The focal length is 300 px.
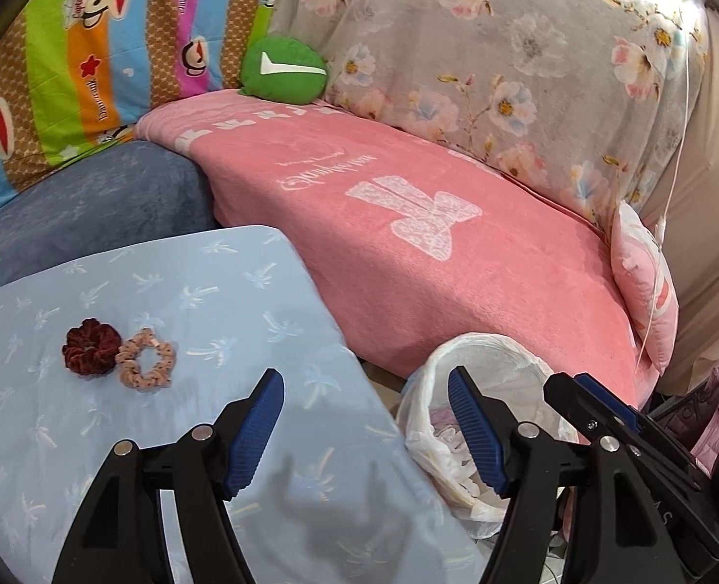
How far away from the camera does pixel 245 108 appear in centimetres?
78.0

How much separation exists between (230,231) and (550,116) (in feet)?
2.934

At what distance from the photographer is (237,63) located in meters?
0.815

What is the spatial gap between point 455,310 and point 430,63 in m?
0.833

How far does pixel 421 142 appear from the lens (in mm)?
867

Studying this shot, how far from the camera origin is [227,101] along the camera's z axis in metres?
0.810

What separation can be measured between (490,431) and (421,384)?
0.773 ft

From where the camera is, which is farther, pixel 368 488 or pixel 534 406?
pixel 534 406

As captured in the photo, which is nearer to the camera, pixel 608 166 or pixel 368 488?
pixel 368 488

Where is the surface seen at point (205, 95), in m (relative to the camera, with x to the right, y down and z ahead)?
(-0.547, -0.692, 0.786)

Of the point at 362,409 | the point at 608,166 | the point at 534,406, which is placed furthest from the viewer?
the point at 608,166

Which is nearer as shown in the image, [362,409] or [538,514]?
[538,514]

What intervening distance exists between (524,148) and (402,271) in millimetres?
694

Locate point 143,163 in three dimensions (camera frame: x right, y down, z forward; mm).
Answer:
(-550, -326, 560)

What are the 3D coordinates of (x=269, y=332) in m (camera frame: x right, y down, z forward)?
(-0.102, 0.046, 0.329)

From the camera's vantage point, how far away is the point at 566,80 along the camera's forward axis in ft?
1.754

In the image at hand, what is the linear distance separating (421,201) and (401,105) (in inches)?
23.27

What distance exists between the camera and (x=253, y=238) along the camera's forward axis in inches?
17.16

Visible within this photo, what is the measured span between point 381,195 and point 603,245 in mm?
745

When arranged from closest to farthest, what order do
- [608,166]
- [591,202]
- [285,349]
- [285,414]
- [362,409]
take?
[285,414], [362,409], [285,349], [608,166], [591,202]

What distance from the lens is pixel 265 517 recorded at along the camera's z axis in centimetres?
19.0

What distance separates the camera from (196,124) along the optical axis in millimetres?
631

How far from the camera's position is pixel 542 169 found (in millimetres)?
755
